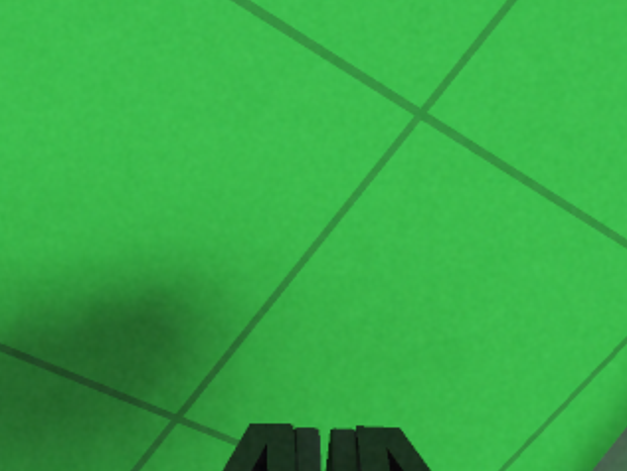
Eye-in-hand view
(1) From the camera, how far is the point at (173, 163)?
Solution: Roughly 14.2 centimeters.
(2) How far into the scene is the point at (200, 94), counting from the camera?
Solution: It's roughly 13.8 centimeters from the lens.
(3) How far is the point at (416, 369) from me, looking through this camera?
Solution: Estimated at 17.0 centimeters.
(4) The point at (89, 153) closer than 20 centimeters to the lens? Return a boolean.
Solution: True
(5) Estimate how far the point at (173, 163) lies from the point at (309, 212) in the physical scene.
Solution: About 1.9 centimeters, straight-line.
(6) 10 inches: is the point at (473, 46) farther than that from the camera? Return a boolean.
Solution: False
